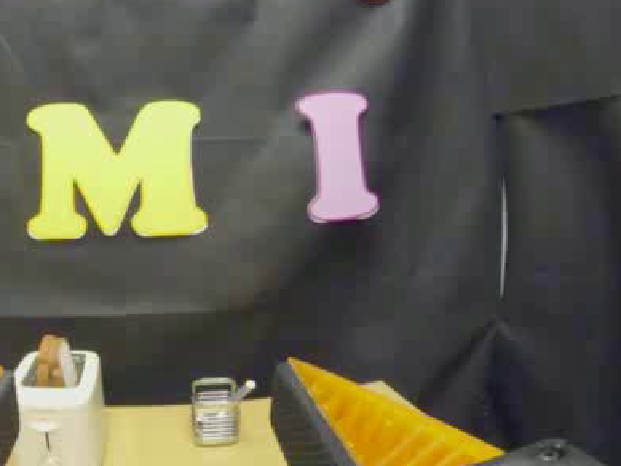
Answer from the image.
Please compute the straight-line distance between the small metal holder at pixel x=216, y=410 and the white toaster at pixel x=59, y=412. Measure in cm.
25.4

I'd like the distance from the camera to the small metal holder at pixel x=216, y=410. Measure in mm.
775

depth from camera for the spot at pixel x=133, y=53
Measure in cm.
95.4

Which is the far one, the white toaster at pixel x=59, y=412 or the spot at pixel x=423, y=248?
spot at pixel x=423, y=248

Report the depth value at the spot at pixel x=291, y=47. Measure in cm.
105.3

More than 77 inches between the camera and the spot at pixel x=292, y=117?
No.

